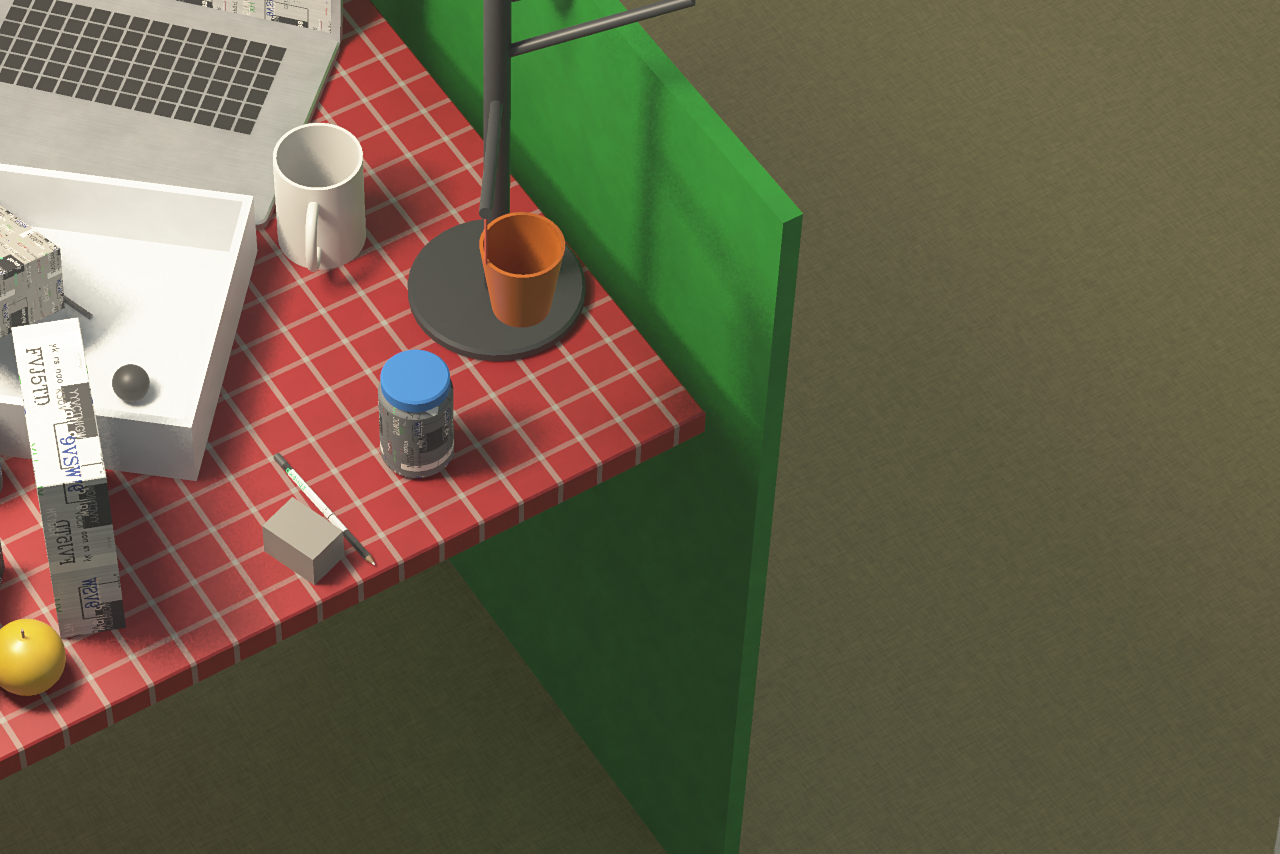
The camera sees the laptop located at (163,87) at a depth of 353 centimeters.
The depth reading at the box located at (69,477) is 301 centimeters.
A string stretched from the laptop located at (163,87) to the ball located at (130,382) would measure 36 centimeters.
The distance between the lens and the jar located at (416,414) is 321 centimeters.
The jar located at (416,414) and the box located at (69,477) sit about 33 centimeters from each other.
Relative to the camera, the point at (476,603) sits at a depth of 431 centimeters.
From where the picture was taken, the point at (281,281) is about 341 centimeters away.
